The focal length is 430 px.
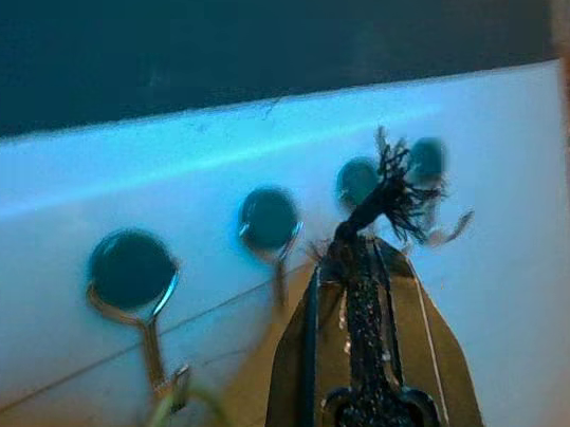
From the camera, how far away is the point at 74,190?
9.9 cm

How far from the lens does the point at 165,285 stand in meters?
0.11

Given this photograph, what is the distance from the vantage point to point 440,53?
18.1cm

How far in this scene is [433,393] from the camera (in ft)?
0.21

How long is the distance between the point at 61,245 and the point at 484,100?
0.19 meters

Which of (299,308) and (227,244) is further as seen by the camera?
(227,244)

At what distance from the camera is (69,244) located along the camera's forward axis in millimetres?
98

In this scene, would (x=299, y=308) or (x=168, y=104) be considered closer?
(x=299, y=308)

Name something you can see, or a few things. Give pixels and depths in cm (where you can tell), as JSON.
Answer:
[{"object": "black cord", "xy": [370, 208]}, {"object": "hooks", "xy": [269, 221], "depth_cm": 12.6}]

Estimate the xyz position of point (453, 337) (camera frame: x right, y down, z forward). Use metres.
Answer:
(0.030, 0.022, 0.075)

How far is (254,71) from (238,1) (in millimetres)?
20

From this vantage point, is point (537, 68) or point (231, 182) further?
point (537, 68)

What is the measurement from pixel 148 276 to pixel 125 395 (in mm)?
29

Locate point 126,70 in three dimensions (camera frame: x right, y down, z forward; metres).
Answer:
(-0.039, -0.035, 0.106)

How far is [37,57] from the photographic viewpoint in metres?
0.10

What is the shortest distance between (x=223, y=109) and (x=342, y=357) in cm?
7.7

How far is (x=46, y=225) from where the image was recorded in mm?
96

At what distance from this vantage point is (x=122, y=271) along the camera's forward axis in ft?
0.34
